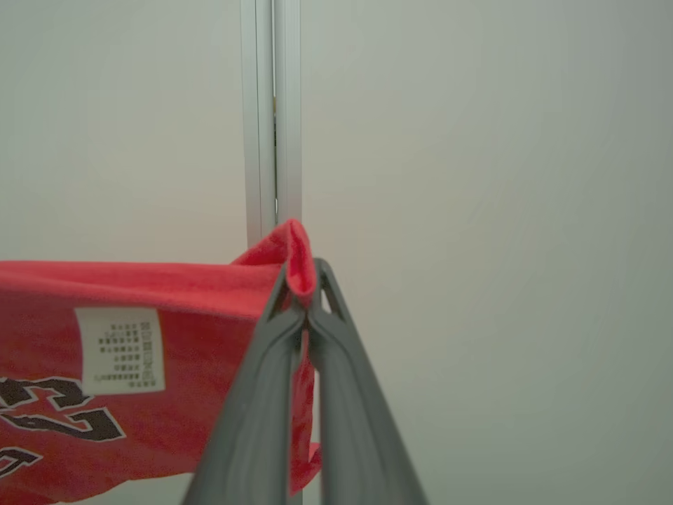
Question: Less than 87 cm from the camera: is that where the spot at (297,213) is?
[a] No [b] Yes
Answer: [b]

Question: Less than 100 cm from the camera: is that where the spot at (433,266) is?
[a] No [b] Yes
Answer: [b]

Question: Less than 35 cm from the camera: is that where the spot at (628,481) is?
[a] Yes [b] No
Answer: [b]

